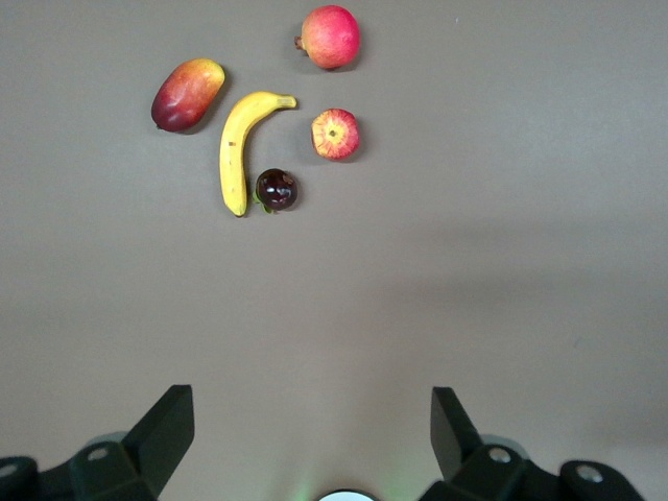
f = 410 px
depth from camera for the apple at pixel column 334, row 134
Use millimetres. 545mm
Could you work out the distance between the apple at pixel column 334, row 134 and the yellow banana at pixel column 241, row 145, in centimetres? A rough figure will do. 14cm
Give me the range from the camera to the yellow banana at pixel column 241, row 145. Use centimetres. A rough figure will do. 58cm
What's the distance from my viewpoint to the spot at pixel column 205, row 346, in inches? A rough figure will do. 27in
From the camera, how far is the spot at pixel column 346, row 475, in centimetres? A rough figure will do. 71cm
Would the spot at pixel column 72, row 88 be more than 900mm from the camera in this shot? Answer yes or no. no
